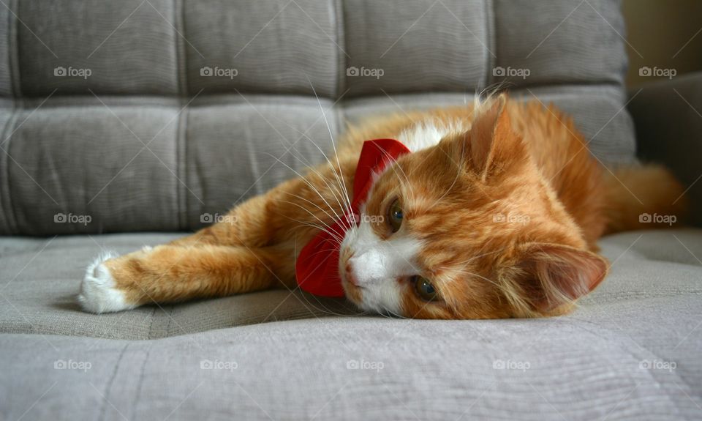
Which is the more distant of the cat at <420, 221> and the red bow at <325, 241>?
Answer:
The red bow.
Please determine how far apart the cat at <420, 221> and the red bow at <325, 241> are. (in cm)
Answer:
5.8 centimeters.
